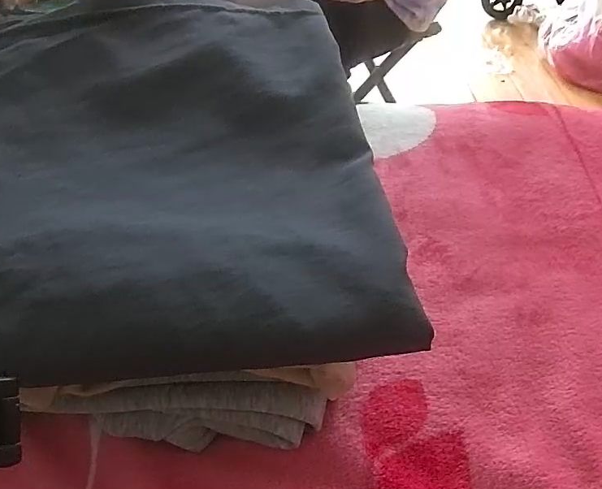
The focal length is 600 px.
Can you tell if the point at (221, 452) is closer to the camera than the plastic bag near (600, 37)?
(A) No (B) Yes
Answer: B
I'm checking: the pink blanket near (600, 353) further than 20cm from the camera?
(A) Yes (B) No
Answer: A
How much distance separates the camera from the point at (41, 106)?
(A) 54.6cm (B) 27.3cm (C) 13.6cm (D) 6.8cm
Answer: B
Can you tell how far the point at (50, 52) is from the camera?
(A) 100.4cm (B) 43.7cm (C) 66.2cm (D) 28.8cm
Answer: D
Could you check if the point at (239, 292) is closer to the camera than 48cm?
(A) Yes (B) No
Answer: A
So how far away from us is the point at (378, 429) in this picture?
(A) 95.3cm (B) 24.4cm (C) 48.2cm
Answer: B
